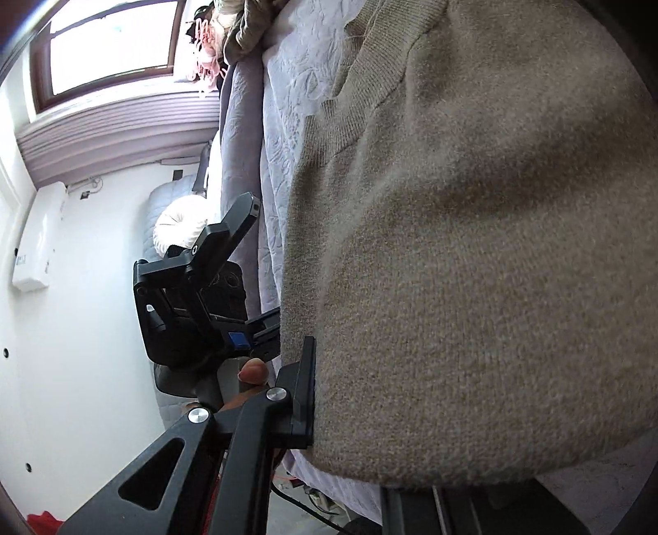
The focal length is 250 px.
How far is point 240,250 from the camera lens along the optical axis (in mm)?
438

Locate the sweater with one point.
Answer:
(472, 268)

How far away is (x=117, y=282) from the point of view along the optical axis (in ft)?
4.279

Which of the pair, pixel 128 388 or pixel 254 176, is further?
pixel 128 388

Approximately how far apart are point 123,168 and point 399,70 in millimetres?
2507

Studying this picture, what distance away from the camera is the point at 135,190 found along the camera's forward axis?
1.559 metres

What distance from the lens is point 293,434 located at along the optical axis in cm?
6.6

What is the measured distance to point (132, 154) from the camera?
1.486 meters

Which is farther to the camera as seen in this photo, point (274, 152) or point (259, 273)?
point (259, 273)

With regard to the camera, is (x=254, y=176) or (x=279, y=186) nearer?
(x=279, y=186)

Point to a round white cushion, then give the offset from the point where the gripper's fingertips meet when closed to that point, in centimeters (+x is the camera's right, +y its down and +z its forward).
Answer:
[177,226], offset (-74.7, -31.6, 98.8)

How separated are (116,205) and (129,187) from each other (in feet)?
0.672

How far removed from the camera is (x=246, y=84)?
0.368 metres

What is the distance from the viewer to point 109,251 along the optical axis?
1336 mm

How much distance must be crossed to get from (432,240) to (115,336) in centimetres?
180.5

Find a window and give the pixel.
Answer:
[110, 45]

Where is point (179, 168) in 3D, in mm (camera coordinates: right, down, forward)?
(-1256, -988, 1785)

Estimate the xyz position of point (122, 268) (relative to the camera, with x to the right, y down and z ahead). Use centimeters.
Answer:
(-139.2, -9.1, 134.8)

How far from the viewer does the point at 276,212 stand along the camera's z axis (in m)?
0.332

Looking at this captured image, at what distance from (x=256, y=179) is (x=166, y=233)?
990 millimetres
